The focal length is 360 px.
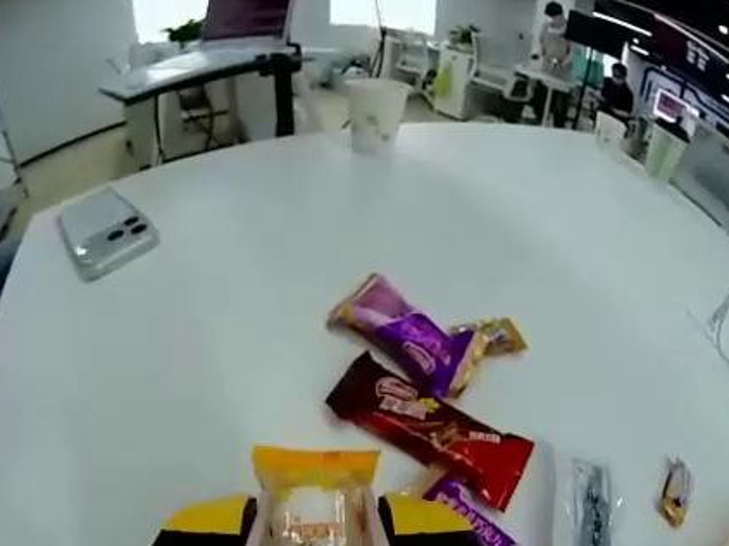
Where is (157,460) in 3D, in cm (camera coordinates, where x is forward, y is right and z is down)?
(12.8, -9.2, 8.2)

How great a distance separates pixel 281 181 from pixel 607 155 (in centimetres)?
70.3

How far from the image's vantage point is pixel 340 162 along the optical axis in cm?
38.4

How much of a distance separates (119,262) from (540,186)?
17.39 inches

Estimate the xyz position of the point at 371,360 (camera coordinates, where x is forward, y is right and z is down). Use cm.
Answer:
(16.9, 0.4, 4.1)

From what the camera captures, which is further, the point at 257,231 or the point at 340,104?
the point at 340,104

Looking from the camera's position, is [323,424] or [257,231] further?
[257,231]

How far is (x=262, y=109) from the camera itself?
214.7cm

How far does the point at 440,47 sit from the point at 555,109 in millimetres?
1329

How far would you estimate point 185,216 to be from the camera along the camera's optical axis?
0.938 ft

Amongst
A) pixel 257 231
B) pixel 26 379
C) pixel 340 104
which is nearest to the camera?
pixel 26 379

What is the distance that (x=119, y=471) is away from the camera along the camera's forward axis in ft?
0.392

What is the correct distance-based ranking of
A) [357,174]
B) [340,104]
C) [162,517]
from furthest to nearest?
[340,104] → [357,174] → [162,517]

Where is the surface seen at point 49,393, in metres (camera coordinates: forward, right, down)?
(0.141, -0.178, 0.062)

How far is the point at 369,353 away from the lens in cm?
17.3

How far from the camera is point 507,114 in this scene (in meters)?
3.361

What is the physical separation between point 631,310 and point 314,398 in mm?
261

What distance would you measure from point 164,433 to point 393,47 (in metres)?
4.579

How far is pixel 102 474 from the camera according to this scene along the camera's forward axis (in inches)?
4.56

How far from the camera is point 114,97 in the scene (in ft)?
1.238

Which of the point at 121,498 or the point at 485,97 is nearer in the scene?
the point at 121,498

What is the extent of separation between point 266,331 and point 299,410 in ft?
0.175

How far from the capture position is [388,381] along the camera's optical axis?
0.161 metres
